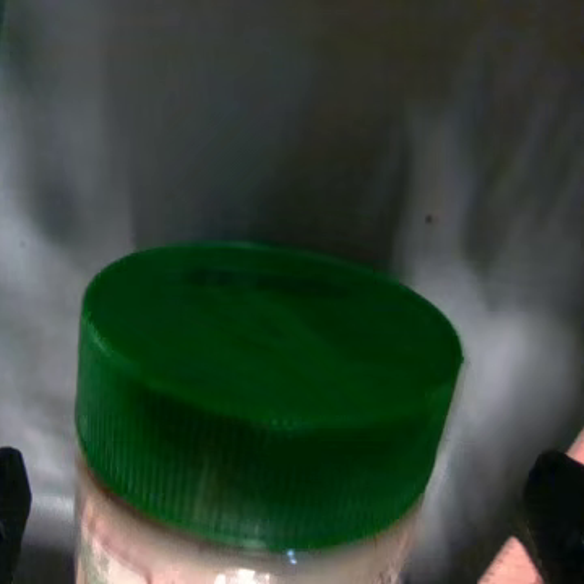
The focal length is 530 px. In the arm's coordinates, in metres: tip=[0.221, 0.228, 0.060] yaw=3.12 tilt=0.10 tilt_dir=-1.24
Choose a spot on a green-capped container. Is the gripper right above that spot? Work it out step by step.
Green-capped container: pixel (271, 359)
Going straight down, the gripper lands at: (267, 479)
Gap right in the image ≈ 0.001 m
Gap up in the image ≈ 0.028 m
Image right, in the arm's axes = (cos(yaw), sin(yaw)) = (cos(3.12), sin(3.12)) = (-1.000, 0.022)
Image up, in the arm's axes = (-sin(yaw), cos(yaw)) = (-0.022, -1.000)
Move = gap right × image right + gap up × image up = 0.001 × (-1.000, 0.022) + 0.028 × (-0.022, -1.000) = (-0.002, -0.028) m
Goal = tip + move = (0.221, 0.228) + (-0.002, -0.028) = (0.219, 0.200) m
Length of the move = √((-0.002)² + (-0.028)²) = 0.028 m
Lined up (within 0.02 m)? 0.028 ≥ 0.02, so no
